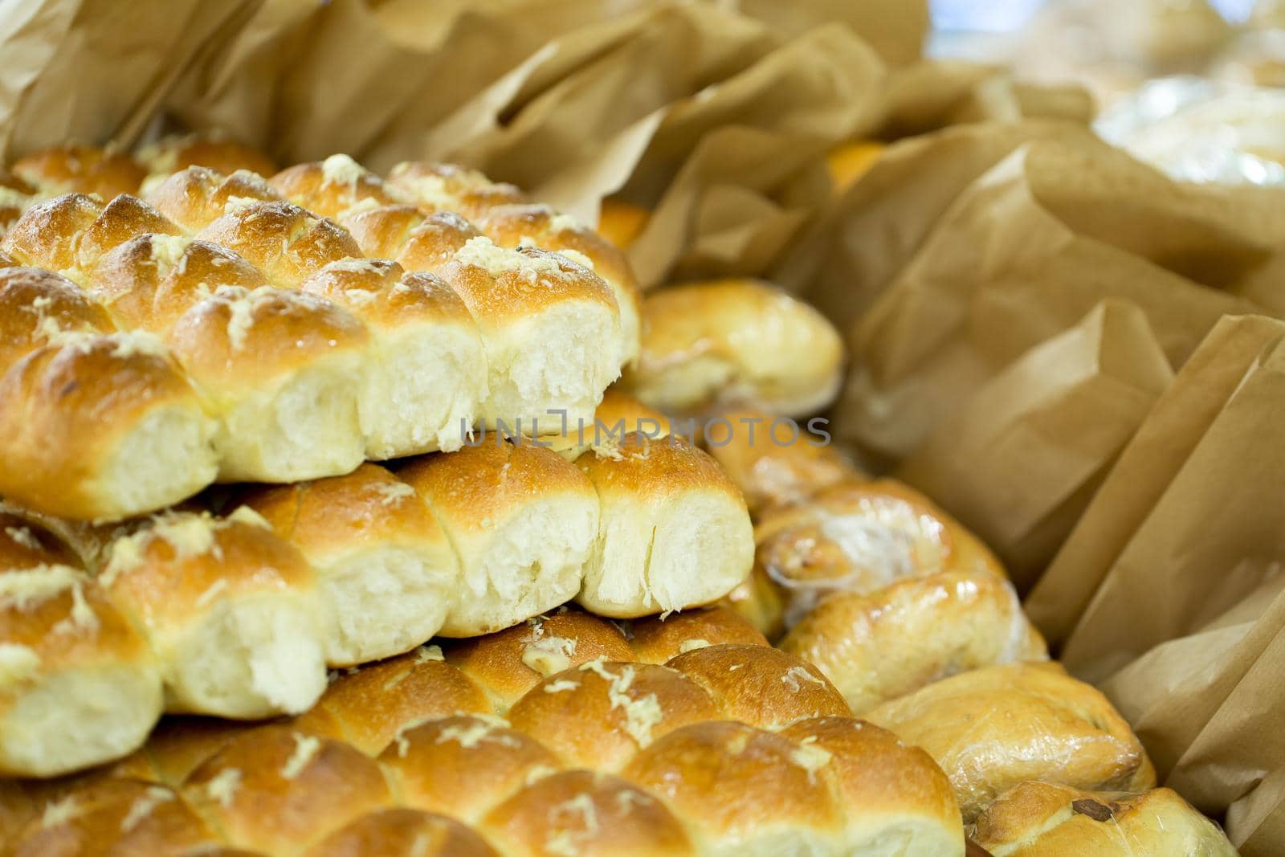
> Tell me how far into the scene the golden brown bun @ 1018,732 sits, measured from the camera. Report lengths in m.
Looks like 0.582 m.
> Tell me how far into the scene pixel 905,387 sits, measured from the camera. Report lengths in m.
Looks like 0.843 m.
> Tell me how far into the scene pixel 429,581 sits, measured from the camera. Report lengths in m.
Looks like 0.503 m.
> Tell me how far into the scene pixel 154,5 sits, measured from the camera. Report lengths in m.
Looks like 0.679 m.
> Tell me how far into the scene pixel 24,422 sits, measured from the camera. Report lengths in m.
Looks like 0.453 m.
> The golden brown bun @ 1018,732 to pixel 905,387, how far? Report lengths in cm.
Just about 29.7 cm.
